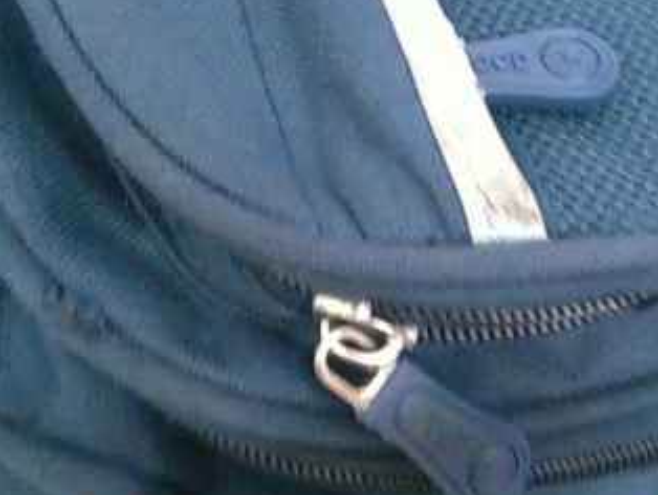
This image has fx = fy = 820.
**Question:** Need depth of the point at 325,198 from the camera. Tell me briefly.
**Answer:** 9.7 cm from the camera.

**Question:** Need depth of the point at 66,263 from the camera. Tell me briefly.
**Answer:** 11.1 cm from the camera.

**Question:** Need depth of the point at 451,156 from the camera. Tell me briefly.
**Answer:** 9.6 cm from the camera.

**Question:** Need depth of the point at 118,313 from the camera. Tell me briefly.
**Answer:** 11.0 cm from the camera.

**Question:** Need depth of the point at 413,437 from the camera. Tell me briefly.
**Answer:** 10.0 cm from the camera.

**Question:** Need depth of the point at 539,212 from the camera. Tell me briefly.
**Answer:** 9.4 cm from the camera.

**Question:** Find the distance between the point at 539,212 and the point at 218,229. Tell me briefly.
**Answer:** approx 3.7 cm

